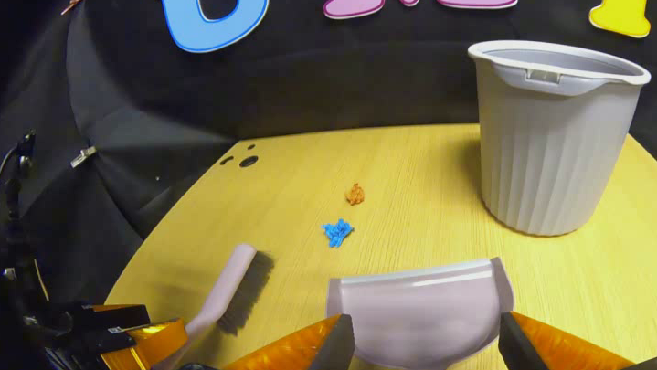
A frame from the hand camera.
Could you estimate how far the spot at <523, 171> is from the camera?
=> Around 27.7 cm
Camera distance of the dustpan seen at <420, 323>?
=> Around 27.3 cm
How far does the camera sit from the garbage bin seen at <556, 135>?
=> Around 22.3 cm
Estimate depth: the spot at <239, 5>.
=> Around 55.4 cm
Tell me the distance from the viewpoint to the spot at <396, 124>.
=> Around 70.1 cm
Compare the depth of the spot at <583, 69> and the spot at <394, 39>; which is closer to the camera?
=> The spot at <583, 69>
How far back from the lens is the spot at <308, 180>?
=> Around 59.9 cm
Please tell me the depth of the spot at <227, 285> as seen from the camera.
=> Around 35.3 cm
